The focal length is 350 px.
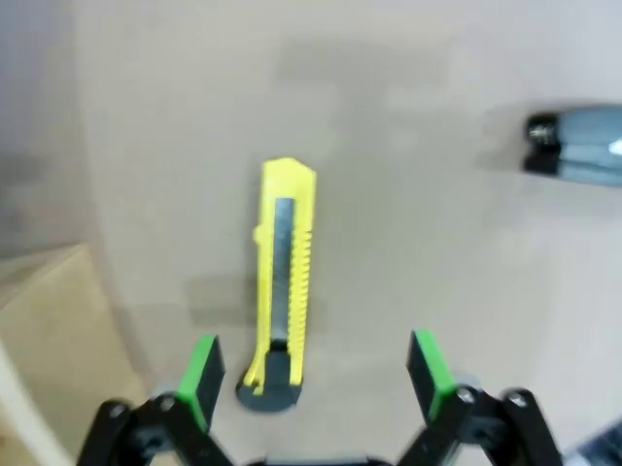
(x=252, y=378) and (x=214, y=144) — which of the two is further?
(x=252, y=378)

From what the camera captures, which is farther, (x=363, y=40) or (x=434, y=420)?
(x=363, y=40)

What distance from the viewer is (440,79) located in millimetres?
148

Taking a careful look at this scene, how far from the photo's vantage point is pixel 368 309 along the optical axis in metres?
0.183

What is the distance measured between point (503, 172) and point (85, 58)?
222 millimetres

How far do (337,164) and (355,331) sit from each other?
0.090 meters

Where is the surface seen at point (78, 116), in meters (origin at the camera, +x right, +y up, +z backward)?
(-0.117, 0.062, -0.142)

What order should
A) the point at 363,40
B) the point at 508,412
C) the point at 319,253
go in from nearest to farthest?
the point at 508,412 < the point at 363,40 < the point at 319,253

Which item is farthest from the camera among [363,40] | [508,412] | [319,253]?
[319,253]

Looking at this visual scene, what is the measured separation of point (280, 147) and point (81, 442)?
0.554 ft

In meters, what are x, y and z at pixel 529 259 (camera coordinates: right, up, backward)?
(0.127, -0.012, -0.180)

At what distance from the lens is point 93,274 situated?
0.166m

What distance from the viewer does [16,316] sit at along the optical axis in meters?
0.101

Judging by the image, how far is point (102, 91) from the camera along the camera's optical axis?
139 millimetres

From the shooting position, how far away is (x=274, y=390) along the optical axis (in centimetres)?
18.5

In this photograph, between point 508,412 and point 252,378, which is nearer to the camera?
point 508,412

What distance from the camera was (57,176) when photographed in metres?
0.150

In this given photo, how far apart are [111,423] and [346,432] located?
0.570 feet

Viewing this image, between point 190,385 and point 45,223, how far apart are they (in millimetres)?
136

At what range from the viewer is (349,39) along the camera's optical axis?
0.141 m

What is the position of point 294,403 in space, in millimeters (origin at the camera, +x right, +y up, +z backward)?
(-10, -96, -191)

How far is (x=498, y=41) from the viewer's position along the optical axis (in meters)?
0.142
